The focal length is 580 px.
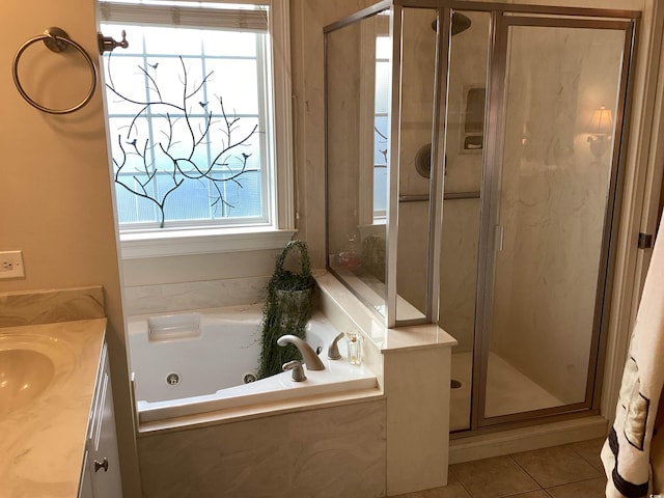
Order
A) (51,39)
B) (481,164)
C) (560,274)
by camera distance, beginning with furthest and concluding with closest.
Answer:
1. (560,274)
2. (481,164)
3. (51,39)

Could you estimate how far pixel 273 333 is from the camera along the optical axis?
9.21ft

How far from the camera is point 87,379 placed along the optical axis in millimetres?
1379

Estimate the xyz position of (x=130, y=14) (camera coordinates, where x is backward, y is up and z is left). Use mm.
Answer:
(-2662, 1078, 926)

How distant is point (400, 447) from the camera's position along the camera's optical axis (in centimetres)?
225

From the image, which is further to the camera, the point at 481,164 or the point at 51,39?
the point at 481,164

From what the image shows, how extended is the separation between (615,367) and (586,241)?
59cm

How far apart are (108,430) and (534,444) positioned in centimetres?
189

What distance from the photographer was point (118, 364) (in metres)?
1.89

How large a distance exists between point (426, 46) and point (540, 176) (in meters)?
1.03

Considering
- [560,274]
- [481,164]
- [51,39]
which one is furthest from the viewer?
[560,274]

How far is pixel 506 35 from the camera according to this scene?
7.48ft

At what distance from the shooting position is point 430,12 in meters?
2.12

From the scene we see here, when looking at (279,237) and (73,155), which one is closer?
(73,155)

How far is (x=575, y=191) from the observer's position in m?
2.72

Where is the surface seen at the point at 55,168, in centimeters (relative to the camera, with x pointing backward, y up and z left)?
(-171, 24, 81)

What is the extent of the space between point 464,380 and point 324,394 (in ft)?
2.56

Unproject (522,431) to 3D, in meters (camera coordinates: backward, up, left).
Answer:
(-2.62, -0.82, -0.86)

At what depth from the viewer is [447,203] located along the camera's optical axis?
8.61ft

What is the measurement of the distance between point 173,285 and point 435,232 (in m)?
1.42

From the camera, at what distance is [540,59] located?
8.59 feet

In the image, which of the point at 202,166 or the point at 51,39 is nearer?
the point at 51,39

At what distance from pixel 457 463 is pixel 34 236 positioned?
1894 mm
